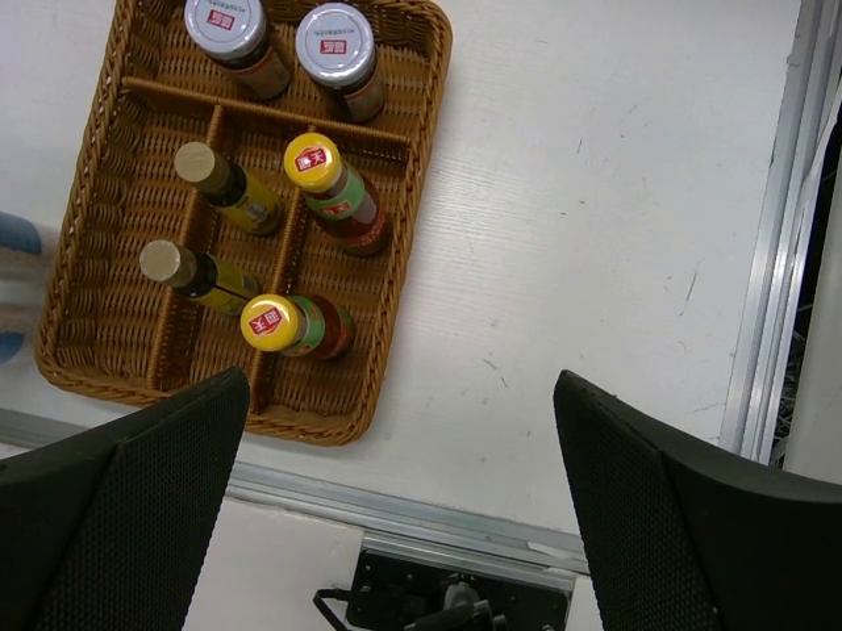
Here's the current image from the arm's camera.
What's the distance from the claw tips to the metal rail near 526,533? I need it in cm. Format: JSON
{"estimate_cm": 39.7}

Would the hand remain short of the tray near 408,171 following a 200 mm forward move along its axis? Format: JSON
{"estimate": true}

